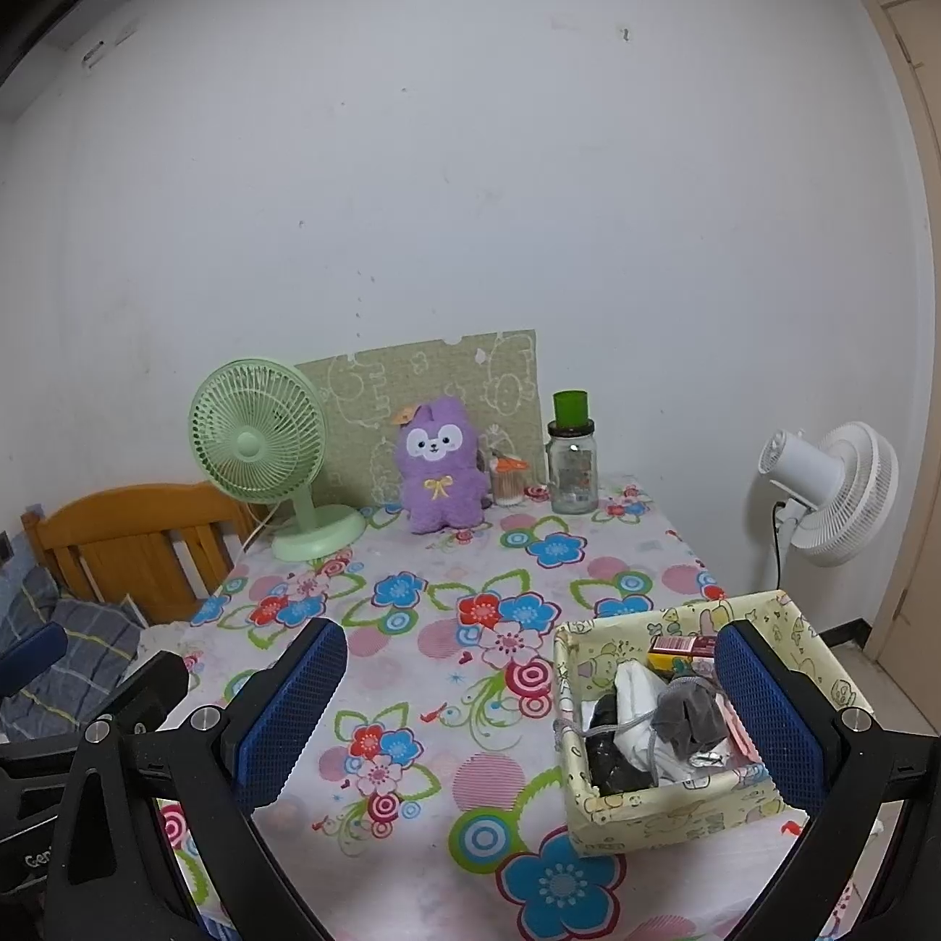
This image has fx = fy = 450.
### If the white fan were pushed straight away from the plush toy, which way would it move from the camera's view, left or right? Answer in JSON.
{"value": "right"}

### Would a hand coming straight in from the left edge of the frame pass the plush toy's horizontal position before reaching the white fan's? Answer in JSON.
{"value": "yes"}

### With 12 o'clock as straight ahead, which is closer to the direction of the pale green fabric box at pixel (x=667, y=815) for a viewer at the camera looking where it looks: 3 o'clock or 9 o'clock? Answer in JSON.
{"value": "3 o'clock"}

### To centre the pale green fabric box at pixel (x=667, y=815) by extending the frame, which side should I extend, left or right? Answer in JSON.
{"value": "right"}

